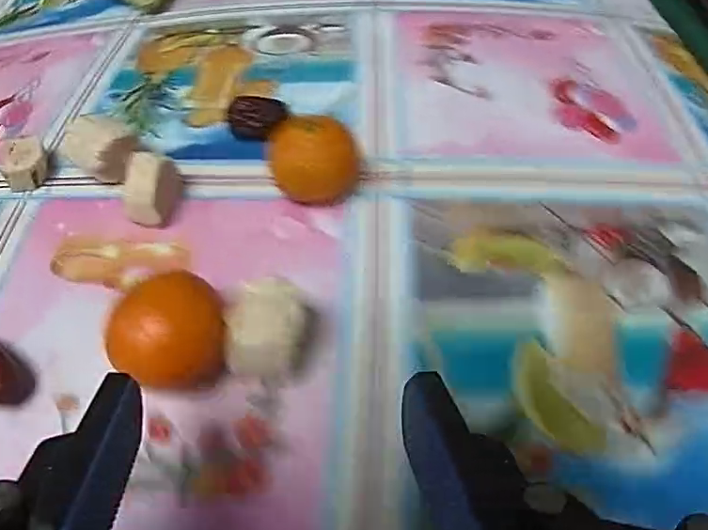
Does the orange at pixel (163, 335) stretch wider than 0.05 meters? no
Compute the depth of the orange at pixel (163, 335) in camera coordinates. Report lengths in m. roughly 0.142 meters
